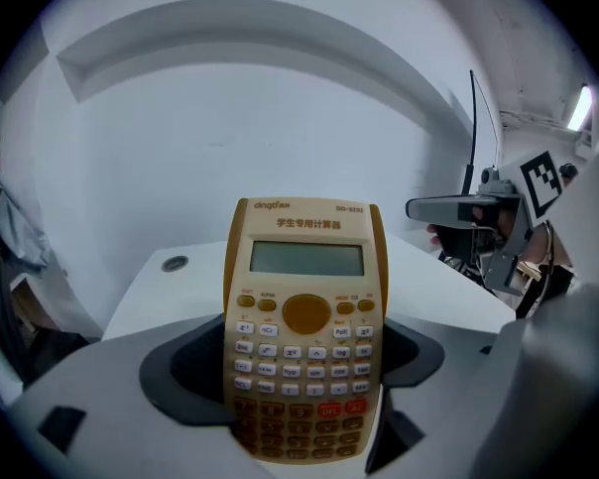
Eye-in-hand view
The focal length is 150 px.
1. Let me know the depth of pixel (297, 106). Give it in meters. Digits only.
0.420
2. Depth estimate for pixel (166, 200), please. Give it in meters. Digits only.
0.393
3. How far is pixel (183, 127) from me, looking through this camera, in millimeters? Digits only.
326
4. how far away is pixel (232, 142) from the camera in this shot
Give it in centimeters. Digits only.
40.5
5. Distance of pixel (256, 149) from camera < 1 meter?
yep
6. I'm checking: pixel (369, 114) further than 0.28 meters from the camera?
yep
